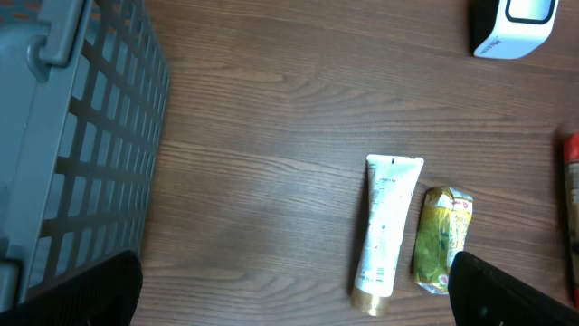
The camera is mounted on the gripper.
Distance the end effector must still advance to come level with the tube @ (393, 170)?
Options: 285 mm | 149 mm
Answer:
285 mm
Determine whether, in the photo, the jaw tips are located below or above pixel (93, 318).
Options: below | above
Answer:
above
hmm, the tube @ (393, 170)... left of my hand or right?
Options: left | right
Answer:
right
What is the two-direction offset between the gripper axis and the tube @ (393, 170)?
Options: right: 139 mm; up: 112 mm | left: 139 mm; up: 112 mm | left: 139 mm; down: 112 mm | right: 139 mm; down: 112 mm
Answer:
right: 139 mm; down: 112 mm
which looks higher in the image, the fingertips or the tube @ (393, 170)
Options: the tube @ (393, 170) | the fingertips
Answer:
the tube @ (393, 170)
